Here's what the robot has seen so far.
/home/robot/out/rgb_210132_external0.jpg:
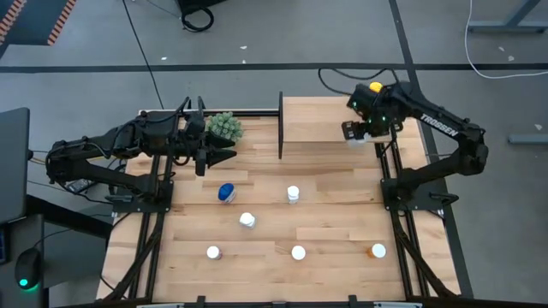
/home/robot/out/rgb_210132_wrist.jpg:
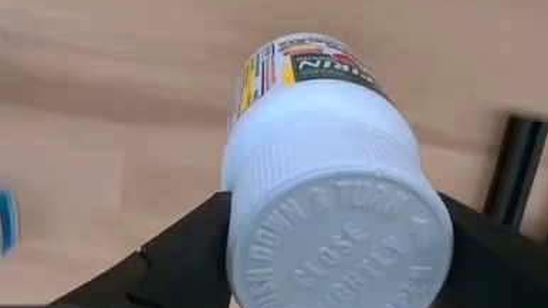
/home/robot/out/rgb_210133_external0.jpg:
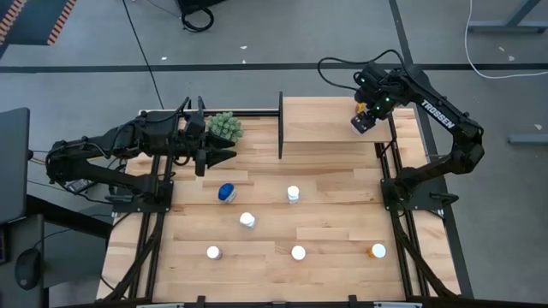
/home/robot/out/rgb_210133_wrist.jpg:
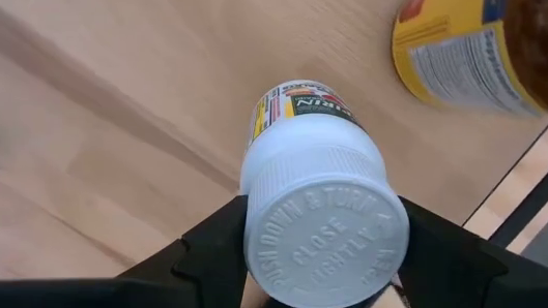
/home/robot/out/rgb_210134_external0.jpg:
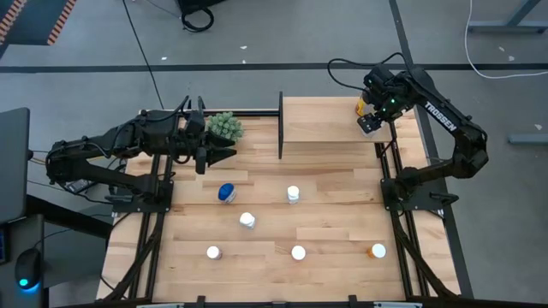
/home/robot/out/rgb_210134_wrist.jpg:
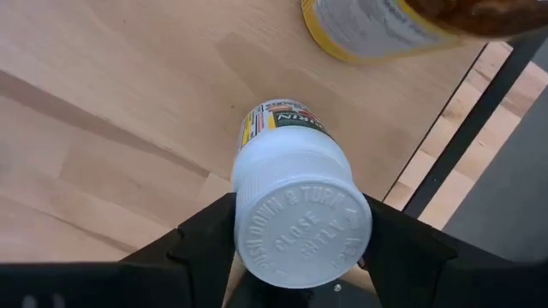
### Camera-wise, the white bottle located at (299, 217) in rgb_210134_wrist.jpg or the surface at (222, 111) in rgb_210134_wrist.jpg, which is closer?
The white bottle located at (299, 217) in rgb_210134_wrist.jpg.

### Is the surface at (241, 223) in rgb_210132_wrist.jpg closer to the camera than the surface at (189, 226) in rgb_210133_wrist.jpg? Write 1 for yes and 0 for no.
1

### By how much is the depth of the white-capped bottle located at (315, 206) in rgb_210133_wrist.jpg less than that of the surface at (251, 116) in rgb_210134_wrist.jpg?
2.7 in.

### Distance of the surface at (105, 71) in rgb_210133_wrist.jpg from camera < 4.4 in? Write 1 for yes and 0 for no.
0

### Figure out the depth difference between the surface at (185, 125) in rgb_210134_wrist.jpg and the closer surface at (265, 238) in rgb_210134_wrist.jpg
About 3.4 in.

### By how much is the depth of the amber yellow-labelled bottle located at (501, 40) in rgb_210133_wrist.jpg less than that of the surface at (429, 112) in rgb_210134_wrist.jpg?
3.3 in.

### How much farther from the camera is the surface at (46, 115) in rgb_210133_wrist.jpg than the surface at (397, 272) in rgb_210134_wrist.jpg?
10.4 in.

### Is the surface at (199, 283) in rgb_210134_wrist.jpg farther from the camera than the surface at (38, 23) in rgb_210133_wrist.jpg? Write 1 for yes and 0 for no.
0

